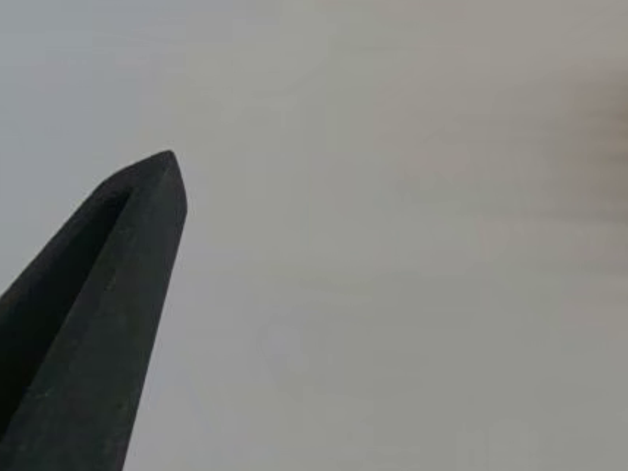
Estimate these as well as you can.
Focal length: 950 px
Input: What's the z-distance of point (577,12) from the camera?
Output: ~337 millimeters
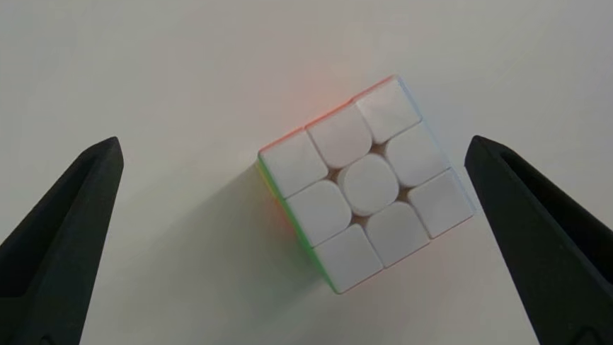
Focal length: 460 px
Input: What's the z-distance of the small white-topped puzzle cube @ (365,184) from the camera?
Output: ~159 millimeters
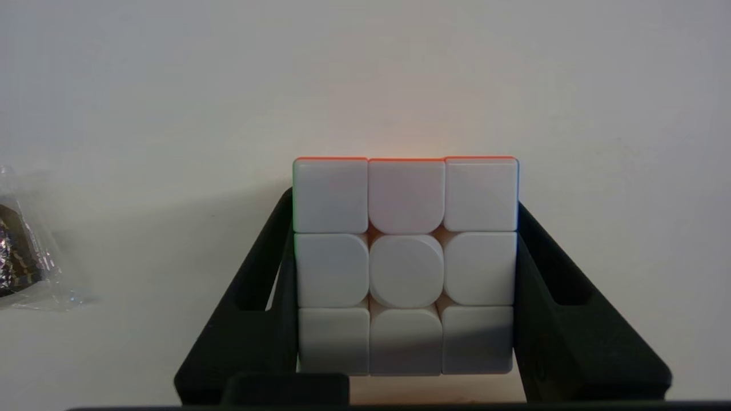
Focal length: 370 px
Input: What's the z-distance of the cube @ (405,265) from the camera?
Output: ~101 millimeters
